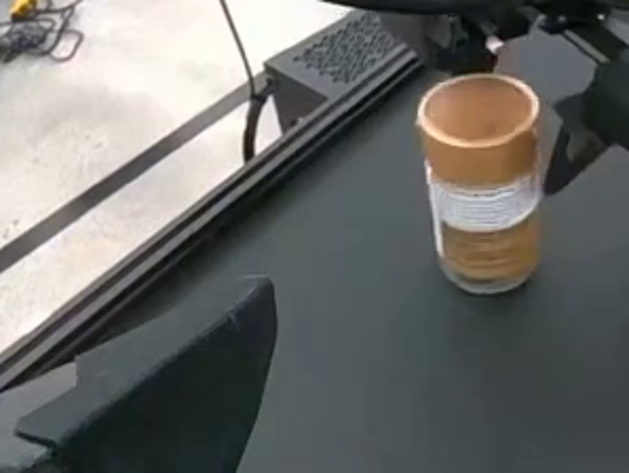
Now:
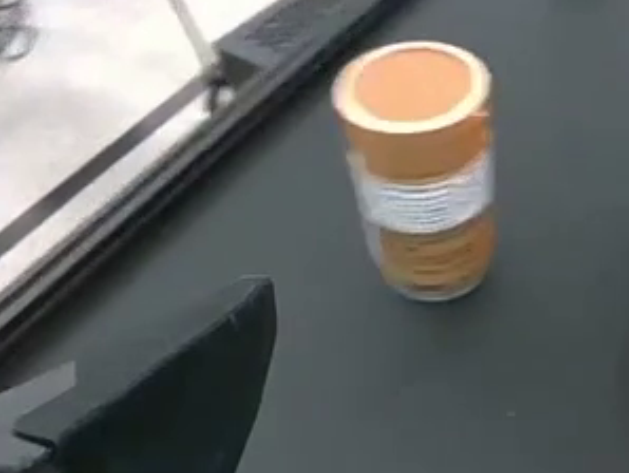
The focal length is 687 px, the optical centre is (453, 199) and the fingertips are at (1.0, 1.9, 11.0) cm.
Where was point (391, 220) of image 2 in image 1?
[452, 219]
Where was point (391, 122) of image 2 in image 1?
[457, 138]
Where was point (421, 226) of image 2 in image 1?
[476, 226]
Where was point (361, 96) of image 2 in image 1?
[432, 115]
